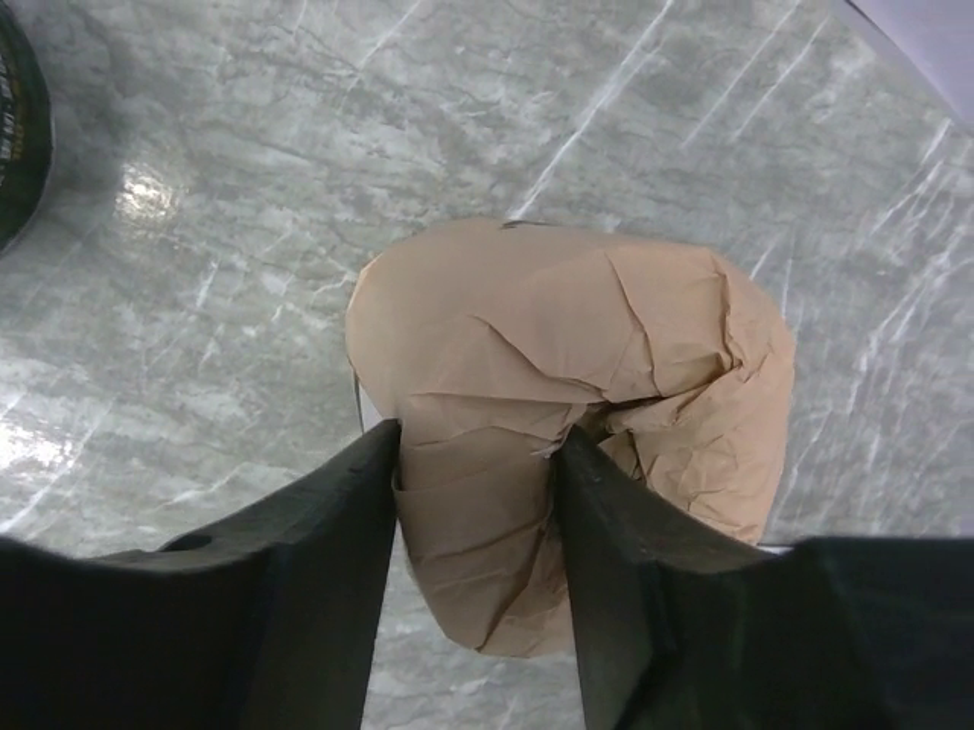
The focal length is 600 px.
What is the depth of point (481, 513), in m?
0.133
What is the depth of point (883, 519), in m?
0.355
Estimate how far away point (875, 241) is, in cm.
30.7
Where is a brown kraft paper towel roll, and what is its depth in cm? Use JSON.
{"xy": [579, 335], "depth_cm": 12.7}
